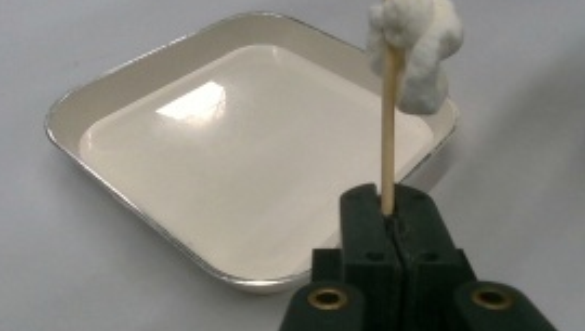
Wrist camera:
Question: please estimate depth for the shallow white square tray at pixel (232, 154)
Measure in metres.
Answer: Around 0.225 metres.

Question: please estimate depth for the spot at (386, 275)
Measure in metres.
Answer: Around 0.078 metres.

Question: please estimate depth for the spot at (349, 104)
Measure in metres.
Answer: Around 0.254 metres.

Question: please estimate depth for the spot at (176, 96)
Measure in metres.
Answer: Around 0.257 metres.

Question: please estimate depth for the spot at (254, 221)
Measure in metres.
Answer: Around 0.197 metres.

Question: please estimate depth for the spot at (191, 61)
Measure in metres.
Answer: Around 0.271 metres.

